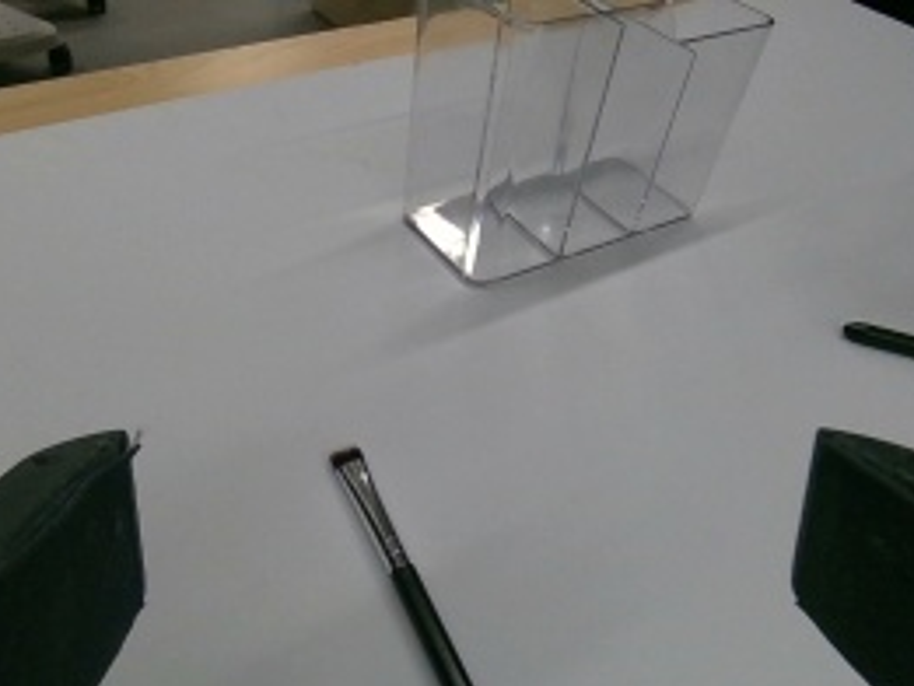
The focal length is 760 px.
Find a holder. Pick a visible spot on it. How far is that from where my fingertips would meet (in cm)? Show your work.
Where the fingertips would meet: at (454, 469), depth ≈ 11.4 cm
Holder: at (576, 92), depth ≈ 25.6 cm
Forward = object depth - fingertip depth = 25.6 - 11.4 = 14.2 cm
Right of the fingertips ≈ 5.3 cm
Down from the fingertips ≈ -11.8 cm
Total distance = sqrt(forward^2 + right^2 + down^2) = sqrt(14.2^2 + 5.3^2 + (-11.8)^2) = 19.2 cm
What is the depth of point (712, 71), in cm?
28.4
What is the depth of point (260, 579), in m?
0.210
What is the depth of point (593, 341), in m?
0.286
